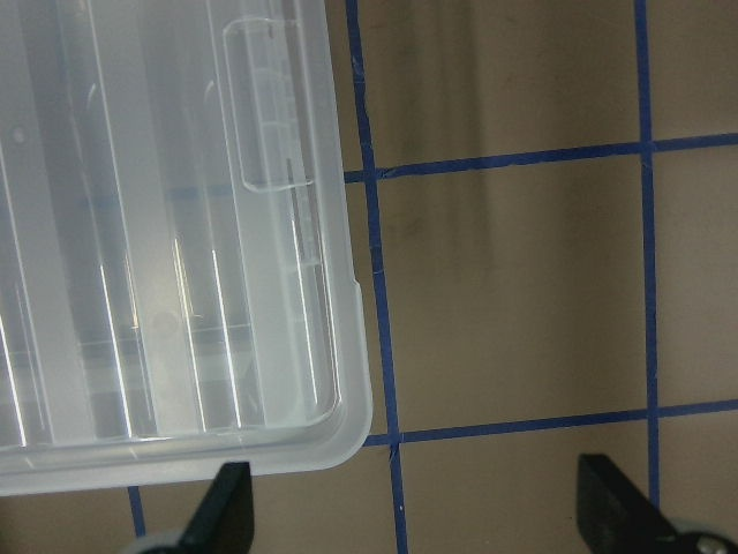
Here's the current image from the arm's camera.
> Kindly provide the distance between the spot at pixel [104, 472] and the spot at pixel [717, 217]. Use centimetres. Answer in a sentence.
The distance of the spot at pixel [104, 472] from the spot at pixel [717, 217] is about 50.5 cm.
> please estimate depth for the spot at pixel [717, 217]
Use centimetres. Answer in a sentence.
The depth of the spot at pixel [717, 217] is 46.3 cm.
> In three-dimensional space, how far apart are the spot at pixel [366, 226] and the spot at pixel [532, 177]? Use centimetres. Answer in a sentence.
A straight line from the spot at pixel [366, 226] to the spot at pixel [532, 177] would be 14.8 cm long.
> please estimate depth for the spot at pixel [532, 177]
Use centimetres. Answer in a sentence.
From the lens, the spot at pixel [532, 177] is about 45.8 cm away.
